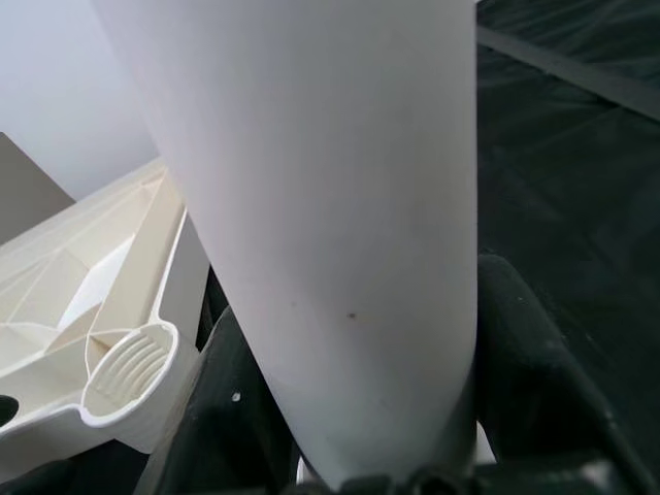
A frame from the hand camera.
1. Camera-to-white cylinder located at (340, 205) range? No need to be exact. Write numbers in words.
fifty-five millimetres
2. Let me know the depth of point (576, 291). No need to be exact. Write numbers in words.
two hundred six millimetres
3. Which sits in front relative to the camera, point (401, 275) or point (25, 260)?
point (401, 275)
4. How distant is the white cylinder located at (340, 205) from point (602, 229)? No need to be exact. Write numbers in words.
two hundred forty-three millimetres
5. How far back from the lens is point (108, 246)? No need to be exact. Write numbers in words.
four hundred seventeen millimetres
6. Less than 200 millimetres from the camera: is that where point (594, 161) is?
no
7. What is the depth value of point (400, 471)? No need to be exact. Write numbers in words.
sixty-five millimetres
